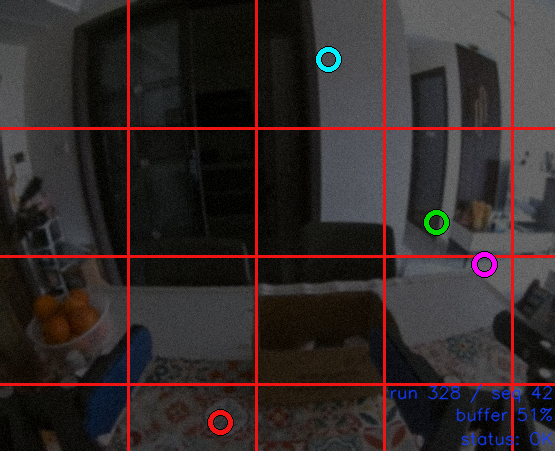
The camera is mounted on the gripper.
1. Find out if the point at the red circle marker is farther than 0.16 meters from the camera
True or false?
True
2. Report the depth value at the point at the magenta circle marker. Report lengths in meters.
2.14 meters
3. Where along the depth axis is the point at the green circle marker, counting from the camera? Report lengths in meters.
2.89 meters
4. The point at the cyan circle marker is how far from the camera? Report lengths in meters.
1.27 meters
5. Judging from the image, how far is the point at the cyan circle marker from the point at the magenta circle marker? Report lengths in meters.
2.47 meters
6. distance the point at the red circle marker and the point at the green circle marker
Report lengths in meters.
3.31 meters
